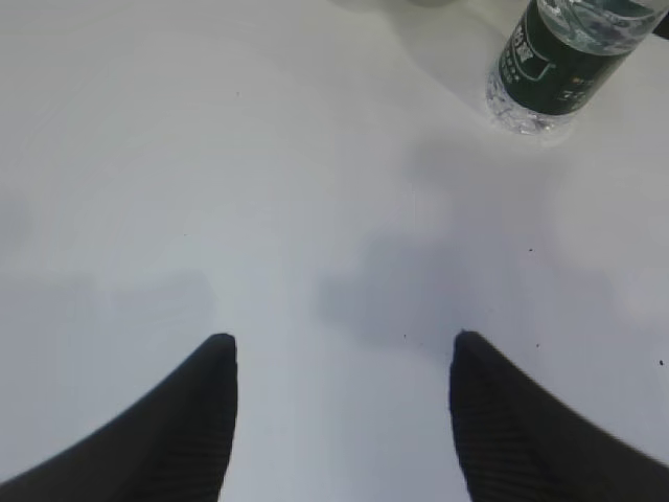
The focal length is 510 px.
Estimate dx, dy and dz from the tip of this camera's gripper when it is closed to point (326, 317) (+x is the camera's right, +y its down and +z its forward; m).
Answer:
(-0.007, 0.016, 0.170)

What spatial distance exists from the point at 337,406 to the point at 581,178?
208mm

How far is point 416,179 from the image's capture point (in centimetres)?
32.1

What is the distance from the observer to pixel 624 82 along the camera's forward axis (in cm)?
35.6

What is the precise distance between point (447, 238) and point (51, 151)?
244 mm

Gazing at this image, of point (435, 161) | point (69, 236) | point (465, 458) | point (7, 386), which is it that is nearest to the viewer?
point (465, 458)

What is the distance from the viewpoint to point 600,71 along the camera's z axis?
27.1cm

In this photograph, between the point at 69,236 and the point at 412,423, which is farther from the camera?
the point at 69,236

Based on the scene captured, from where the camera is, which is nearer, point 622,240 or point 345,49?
point 622,240

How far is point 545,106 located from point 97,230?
10.59 inches

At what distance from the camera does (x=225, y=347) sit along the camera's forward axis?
0.355 feet

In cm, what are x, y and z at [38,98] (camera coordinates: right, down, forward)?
(-18.5, -8.4, 32.3)

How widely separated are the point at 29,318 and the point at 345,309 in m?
0.171

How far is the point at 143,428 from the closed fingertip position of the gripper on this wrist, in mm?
52

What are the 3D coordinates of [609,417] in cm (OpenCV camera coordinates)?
(14.9, 10.0, 28.2)

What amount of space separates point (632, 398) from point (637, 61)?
23.0cm

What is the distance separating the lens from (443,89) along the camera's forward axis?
0.344 metres

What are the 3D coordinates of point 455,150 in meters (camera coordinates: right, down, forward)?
(0.077, -0.054, 0.330)

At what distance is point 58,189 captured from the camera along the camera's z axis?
0.305 meters

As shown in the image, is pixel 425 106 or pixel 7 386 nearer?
pixel 7 386

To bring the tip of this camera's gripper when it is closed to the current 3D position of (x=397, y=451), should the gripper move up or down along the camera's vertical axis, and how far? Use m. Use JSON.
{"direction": "down", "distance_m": 0.082}

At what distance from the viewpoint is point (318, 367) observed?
281mm

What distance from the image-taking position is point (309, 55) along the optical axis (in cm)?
34.6

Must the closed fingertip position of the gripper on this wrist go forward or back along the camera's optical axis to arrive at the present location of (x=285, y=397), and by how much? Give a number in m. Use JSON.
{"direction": "forward", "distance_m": 0.155}

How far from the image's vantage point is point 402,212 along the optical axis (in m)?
0.313

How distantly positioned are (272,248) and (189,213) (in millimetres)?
53

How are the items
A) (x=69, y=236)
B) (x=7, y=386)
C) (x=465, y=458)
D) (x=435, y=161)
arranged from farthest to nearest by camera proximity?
1. (x=435, y=161)
2. (x=69, y=236)
3. (x=7, y=386)
4. (x=465, y=458)
